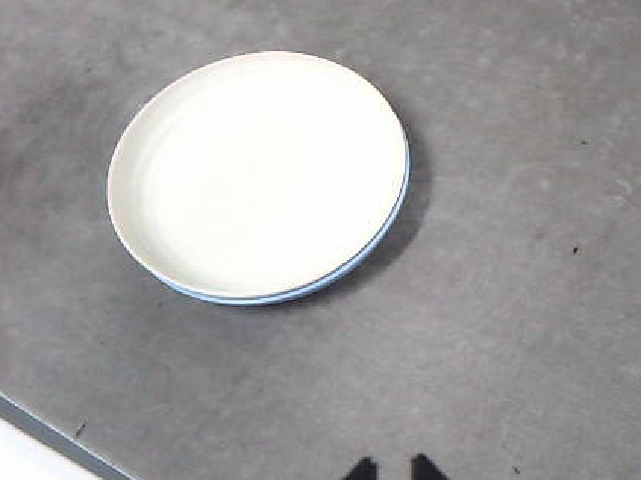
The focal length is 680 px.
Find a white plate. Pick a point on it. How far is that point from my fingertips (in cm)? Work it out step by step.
Where the fingertips would meet: pixel (396, 479), depth ≈ 12.3 cm
White plate: pixel (255, 182), depth ≈ 48.5 cm
Forward = object depth − fingertip depth = 48.5 − 12.3 = 36.2 cm
Right of the fingertips ≈ -9.7 cm
Down from the fingertips ≈ -12.4 cm
Distance = √(forward² + right² + down²) = √(36.2² + (-9.7)² + (-12.4)²) = 39.5 cm
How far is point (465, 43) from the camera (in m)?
0.533
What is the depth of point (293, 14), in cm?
57.8
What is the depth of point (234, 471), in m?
0.402
